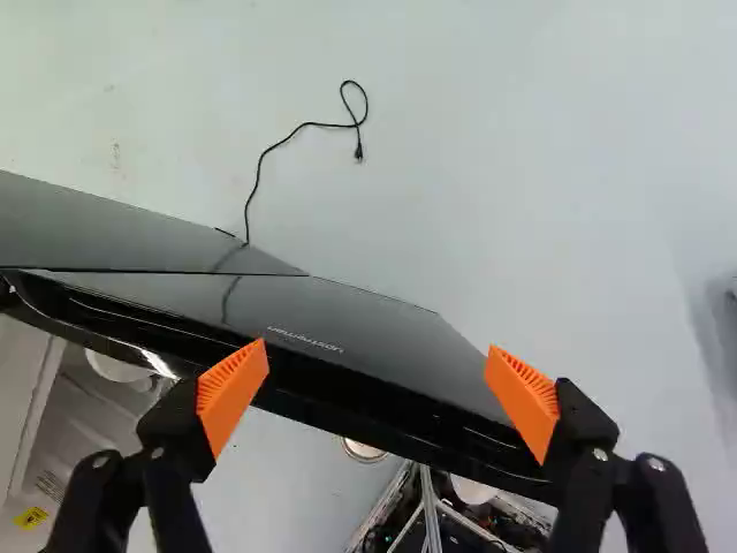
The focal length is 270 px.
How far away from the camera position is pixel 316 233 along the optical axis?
1029mm

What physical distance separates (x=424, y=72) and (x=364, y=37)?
25.5 centimetres

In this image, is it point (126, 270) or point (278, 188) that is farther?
point (278, 188)

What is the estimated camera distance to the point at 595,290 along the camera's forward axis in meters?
0.98

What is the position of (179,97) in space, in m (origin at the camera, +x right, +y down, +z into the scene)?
(-0.778, -0.756, 1.049)

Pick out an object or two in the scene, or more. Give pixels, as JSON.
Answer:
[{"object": "glossy black door", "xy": [381, 335]}]

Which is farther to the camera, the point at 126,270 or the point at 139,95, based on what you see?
the point at 139,95

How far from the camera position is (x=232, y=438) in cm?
98.5

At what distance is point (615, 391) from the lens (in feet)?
3.24

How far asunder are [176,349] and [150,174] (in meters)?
1.26

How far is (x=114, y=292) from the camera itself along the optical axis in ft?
0.73

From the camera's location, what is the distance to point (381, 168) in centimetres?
99.8

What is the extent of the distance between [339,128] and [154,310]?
1.00 m

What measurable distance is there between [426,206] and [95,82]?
1461 millimetres

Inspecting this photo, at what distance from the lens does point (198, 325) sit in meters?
0.21

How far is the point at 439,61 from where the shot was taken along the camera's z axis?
0.96 meters

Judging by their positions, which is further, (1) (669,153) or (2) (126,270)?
(1) (669,153)

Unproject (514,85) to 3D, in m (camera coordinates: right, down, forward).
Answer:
(0.475, -0.721, 0.951)
